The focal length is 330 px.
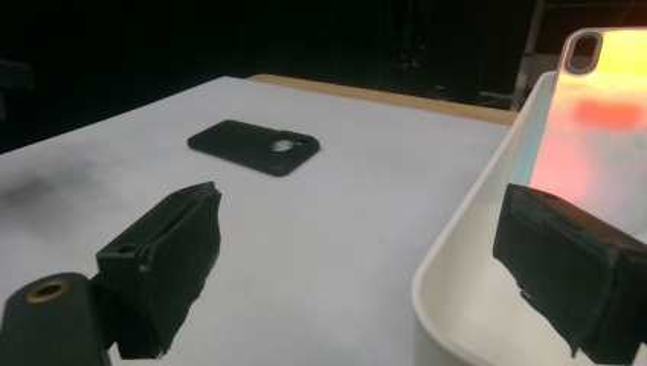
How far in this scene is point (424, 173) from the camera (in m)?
0.332

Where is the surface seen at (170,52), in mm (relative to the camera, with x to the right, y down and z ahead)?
(-535, -460, 1160)

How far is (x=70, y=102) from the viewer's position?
0.932 metres

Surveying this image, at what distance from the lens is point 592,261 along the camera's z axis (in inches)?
2.55

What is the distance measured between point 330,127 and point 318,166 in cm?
9.8

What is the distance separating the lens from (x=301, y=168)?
0.359 metres

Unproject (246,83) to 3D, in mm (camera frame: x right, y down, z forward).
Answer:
(-143, -190, 626)

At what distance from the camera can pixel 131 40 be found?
1037 mm

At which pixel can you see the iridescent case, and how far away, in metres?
(589,124), 0.250 metres

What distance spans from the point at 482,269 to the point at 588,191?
11.2 cm

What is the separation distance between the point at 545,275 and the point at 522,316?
0.492 ft

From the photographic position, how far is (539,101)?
10.29 inches

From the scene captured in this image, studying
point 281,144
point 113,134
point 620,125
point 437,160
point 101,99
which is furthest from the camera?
point 101,99

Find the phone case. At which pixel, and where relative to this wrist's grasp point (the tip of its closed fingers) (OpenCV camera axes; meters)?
[254, 148], offset (-0.088, -0.048, 0.274)

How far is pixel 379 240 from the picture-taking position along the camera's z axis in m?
0.261

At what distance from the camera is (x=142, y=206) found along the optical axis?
12.85 inches

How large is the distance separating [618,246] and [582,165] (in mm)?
241

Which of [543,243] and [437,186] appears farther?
[437,186]

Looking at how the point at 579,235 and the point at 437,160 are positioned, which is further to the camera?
the point at 437,160
